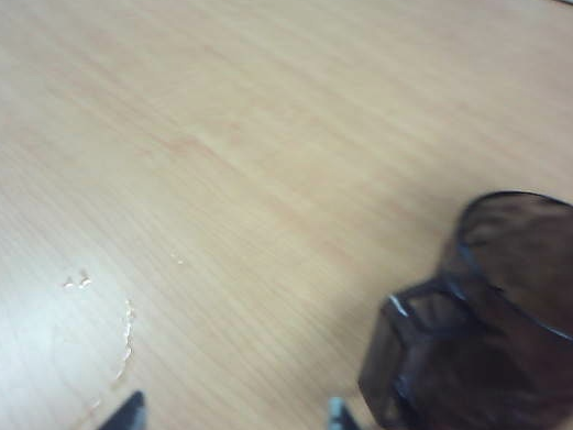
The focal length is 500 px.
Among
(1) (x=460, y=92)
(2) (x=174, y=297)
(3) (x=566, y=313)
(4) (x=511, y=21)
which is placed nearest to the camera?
(3) (x=566, y=313)

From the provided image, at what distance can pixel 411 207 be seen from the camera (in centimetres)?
34.6

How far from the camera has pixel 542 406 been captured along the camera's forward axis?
17.9 cm

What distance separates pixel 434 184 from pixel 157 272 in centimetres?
21.4

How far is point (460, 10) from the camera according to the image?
26.25 inches

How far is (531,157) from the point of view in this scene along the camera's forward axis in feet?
1.382

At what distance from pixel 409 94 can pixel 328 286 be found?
261 millimetres

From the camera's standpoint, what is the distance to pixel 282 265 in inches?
11.25

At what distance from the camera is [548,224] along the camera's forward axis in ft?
0.702

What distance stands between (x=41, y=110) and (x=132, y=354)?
0.695 feet

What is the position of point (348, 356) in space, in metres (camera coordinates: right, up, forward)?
(0.031, -0.071, 0.249)

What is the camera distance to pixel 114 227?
0.286 metres

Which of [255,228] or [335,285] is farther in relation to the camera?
[255,228]

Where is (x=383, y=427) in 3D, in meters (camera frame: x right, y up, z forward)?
(0.041, -0.090, 0.212)

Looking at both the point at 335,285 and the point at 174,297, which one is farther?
the point at 335,285

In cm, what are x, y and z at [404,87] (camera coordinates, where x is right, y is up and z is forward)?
(11.2, 12.2, 47.7)

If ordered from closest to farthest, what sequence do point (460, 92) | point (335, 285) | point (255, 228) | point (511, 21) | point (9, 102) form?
point (335, 285), point (255, 228), point (9, 102), point (460, 92), point (511, 21)

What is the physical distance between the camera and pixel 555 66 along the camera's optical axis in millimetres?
580

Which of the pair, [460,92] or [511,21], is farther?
[511,21]

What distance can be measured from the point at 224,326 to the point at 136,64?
0.271 m

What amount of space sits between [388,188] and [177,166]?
0.149 metres

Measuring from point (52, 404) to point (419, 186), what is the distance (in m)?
0.270

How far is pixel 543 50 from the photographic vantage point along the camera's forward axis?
2.003ft
